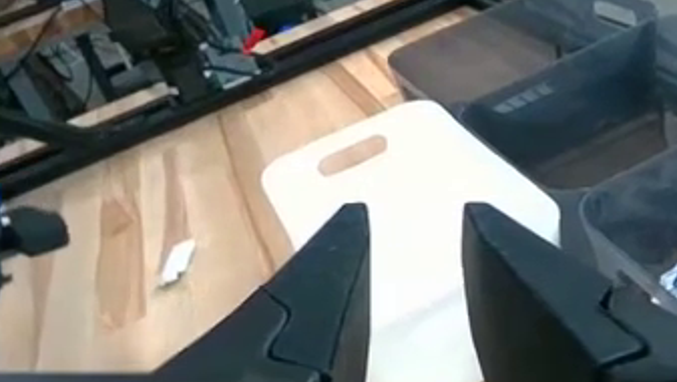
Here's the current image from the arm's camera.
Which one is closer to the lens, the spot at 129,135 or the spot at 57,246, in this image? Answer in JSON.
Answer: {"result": "spot at 57,246"}
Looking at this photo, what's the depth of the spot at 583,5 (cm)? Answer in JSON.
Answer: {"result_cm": 57.1}
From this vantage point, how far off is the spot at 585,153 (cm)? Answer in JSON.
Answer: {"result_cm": 49.5}
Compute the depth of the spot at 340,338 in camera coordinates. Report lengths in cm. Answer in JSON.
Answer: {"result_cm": 6.9}
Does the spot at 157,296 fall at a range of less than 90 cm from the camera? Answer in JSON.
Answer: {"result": true}
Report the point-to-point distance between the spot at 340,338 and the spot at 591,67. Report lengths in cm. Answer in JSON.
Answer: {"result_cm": 45.6}
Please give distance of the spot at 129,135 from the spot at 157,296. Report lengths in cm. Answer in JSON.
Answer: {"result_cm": 31.7}
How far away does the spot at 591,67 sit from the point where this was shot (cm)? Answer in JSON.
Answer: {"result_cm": 47.1}
